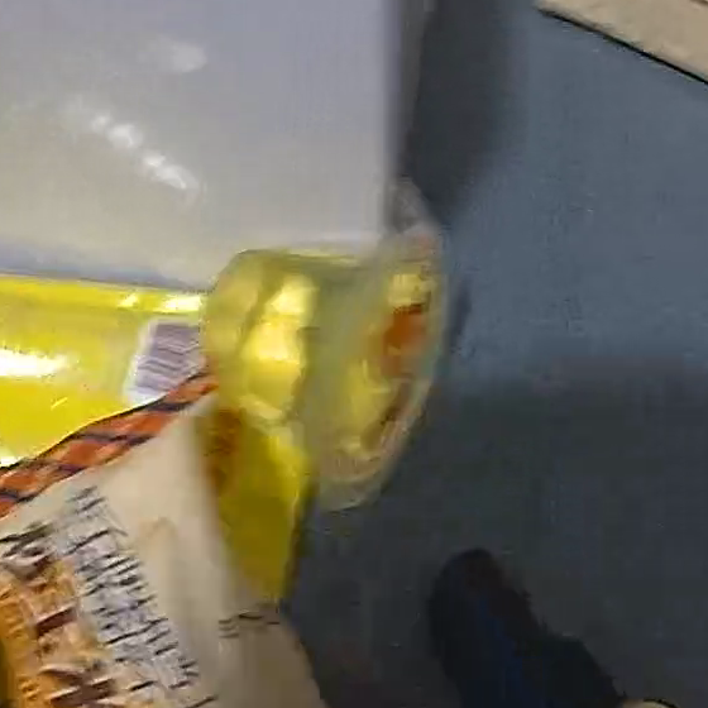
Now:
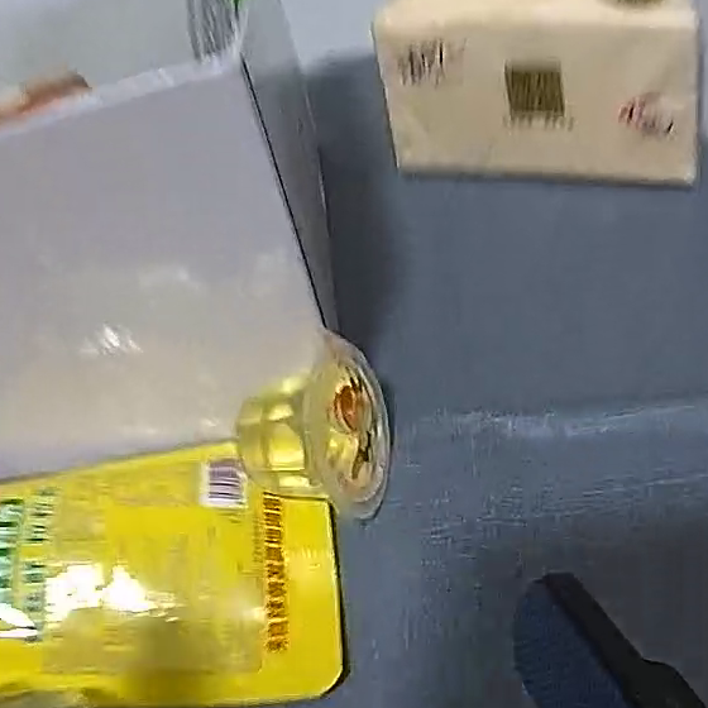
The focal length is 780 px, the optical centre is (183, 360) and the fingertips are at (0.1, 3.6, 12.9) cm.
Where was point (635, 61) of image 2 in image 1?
out of view
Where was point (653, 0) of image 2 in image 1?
out of view
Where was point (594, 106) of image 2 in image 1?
out of view
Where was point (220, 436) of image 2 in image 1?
[183, 284]
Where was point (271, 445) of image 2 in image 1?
[255, 338]
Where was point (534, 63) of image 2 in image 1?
out of view
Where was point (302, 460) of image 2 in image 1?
[295, 385]
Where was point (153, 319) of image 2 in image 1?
[151, 103]
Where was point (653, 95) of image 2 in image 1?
out of view
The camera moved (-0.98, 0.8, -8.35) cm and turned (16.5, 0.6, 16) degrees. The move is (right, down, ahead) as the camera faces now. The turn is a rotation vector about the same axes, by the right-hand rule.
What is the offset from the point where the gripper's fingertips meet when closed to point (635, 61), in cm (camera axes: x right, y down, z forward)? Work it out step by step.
Same point in image 1: out of view, so can't triangulate
Depth ≈ 23.9 cm
Right of the camera ≈ 16.8 cm
Down from the camera ≈ -11.2 cm
Offset = (right, down, depth) - fingertips = (16.8, -11.2, 23.9) - (0.1, 3.6, 12.9) = (16.7, -14.8, 11.0) cm
Would the fingertips close on that exact spot? no
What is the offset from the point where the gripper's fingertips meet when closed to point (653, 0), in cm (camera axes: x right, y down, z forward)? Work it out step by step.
Same point in image 1: out of view, so can't triangulate
Depth ≈ 23.0 cm
Right of the camera ≈ 17.6 cm
Down from the camera ≈ -13.5 cm
Offset = (right, down, depth) - fingertips = (17.6, -13.5, 23.0) - (0.1, 3.6, 12.9) = (17.5, -17.1, 10.1) cm
Would the fingertips close on that exact spot? no
